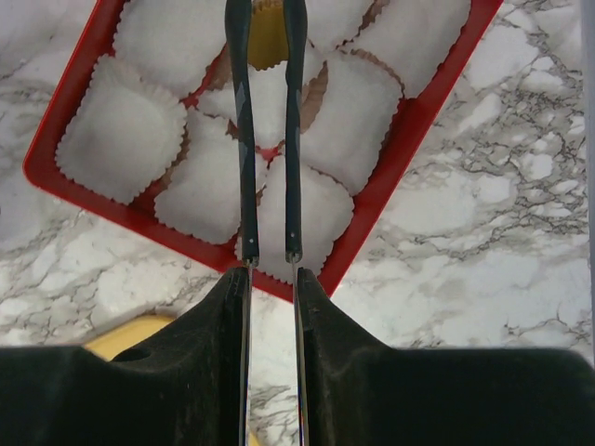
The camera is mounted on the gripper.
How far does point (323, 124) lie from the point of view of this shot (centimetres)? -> 28
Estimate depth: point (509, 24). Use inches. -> 12
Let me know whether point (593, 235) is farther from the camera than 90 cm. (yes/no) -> no
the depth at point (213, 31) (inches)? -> 10
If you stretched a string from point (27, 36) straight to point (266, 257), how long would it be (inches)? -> 9
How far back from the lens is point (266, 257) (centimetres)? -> 31
